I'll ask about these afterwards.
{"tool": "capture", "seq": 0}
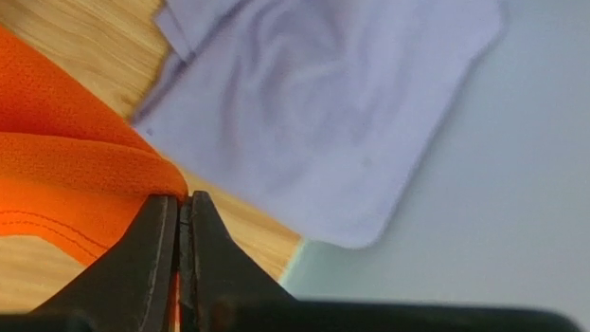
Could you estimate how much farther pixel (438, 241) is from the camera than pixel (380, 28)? 10.8 cm
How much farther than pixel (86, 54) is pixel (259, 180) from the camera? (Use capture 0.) 7.9 cm
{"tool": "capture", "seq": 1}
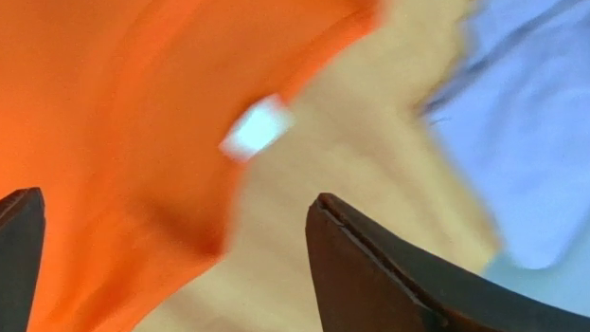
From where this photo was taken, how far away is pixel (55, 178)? 24.6 cm
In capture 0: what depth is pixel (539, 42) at 46.4 cm
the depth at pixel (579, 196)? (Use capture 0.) 41.9 cm
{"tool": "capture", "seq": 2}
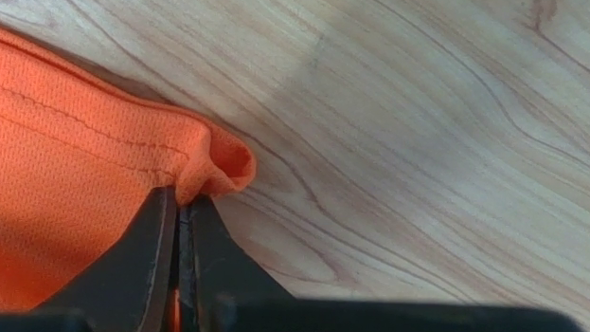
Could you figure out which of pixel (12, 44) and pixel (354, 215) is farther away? pixel (354, 215)
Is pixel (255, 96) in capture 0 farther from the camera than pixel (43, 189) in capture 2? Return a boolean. true
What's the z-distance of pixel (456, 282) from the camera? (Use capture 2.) 16.8 cm
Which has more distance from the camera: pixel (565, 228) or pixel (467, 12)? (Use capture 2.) pixel (565, 228)
